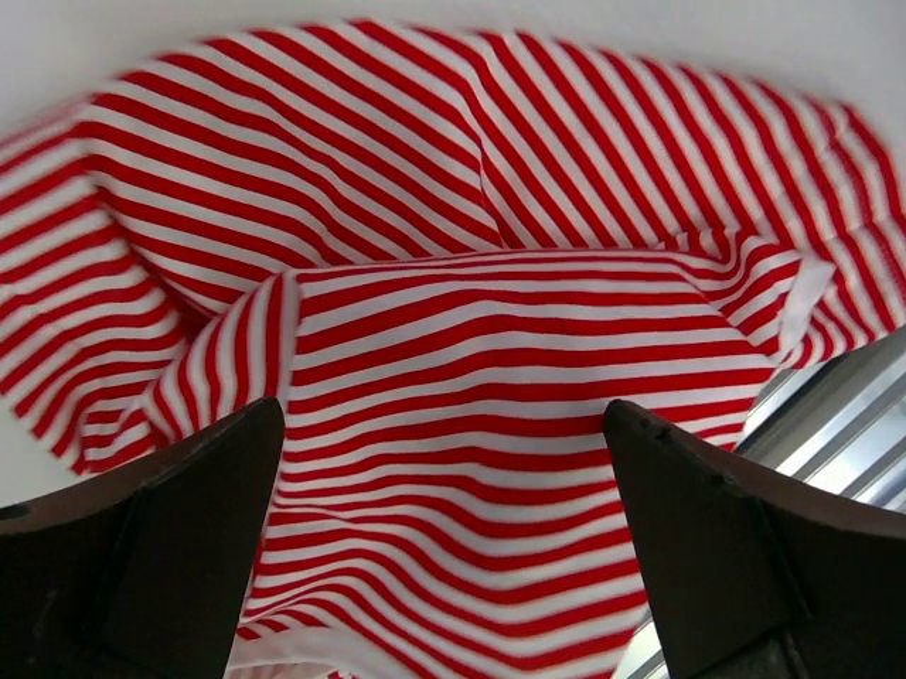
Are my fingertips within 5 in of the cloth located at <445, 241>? yes
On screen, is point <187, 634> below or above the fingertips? below
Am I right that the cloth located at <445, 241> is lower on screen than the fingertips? no
